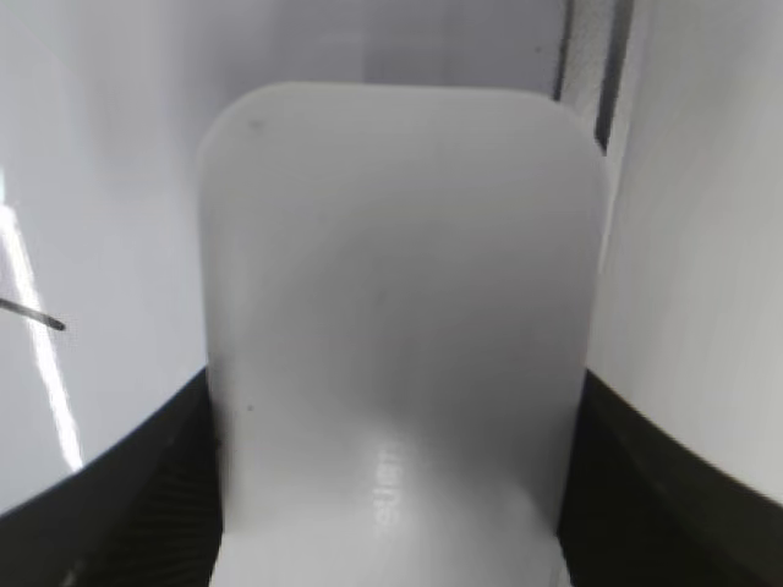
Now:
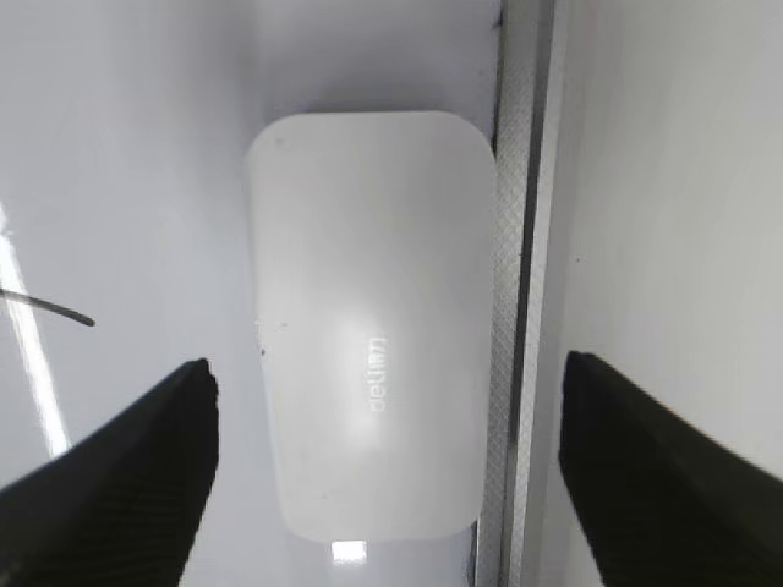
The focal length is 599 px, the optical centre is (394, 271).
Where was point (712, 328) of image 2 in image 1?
[764, 351]
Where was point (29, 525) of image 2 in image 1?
on the gripper
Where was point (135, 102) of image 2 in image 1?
[102, 67]
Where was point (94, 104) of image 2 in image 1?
[53, 69]
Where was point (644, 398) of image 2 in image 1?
on the gripper
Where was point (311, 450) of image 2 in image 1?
hidden
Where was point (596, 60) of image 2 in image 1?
[662, 37]
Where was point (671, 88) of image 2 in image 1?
[747, 75]
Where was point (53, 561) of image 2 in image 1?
on the gripper
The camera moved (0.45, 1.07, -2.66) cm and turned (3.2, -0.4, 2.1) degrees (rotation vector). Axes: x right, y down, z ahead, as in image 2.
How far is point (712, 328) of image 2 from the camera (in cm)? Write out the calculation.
In image 1: (764, 351)
Lens distortion: small
Without the rotation = (764, 351) rotated by (-3.2, 0.4, -2.1) degrees = (776, 372)
Disparity in x = 776 − 712 = 64 px
Pixels from centre = 776 − 394 = 382 px
Depth = (focal length × move right − pixels from centre × move ahead) ÷ disparity = (599 × 0.45 − 382 × (-2.66)) ÷ 64 = (269.55 − (-1016.12)) ÷ 64 = 1285.67 ÷ 64 = 20.1 cm
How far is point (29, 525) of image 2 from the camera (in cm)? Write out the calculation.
In image 1: it moves with the camera, so can't triangulate
Estimated depth ≈ 6.6 cm
